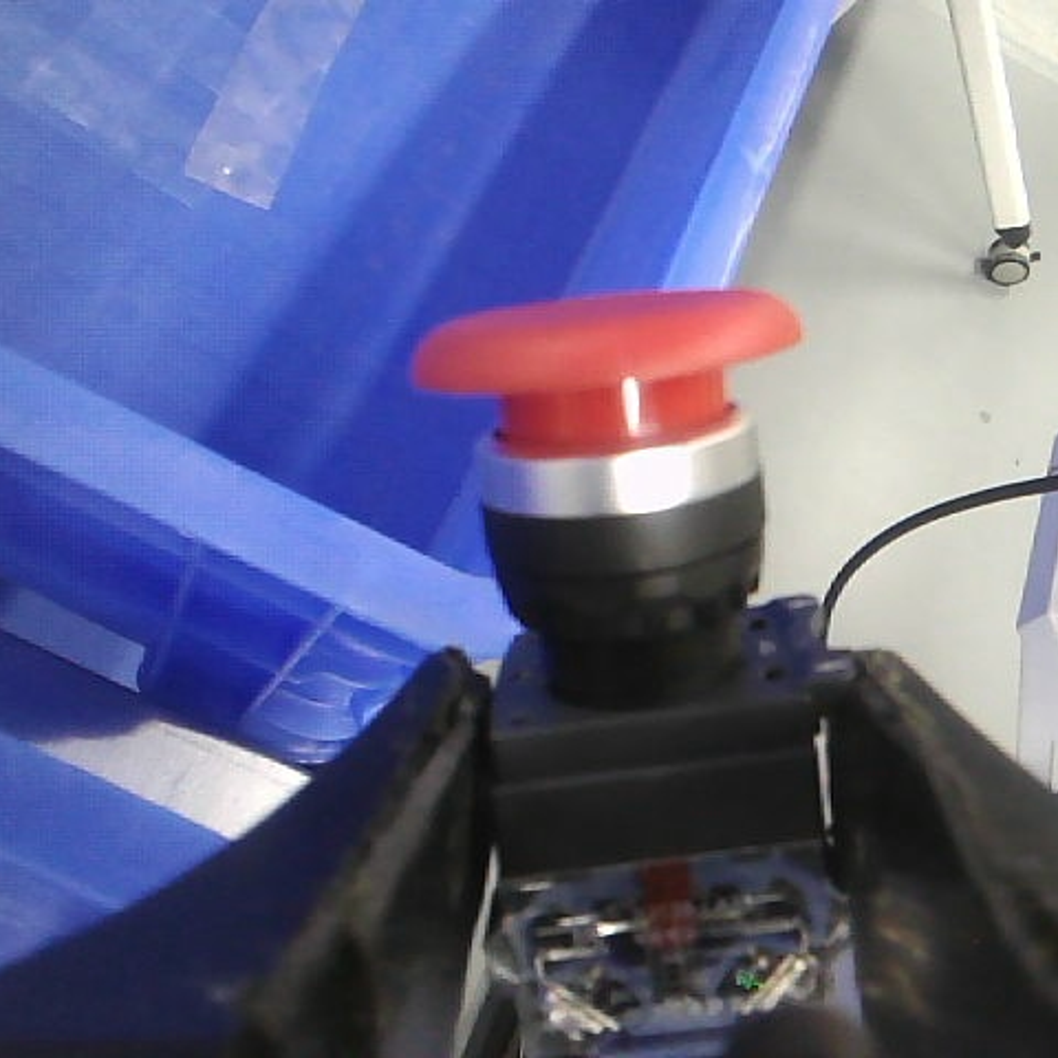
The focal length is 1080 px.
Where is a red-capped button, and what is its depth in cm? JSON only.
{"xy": [611, 373], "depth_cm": 9.6}
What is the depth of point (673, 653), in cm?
10.4
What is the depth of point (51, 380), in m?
0.170
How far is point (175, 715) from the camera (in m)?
0.292
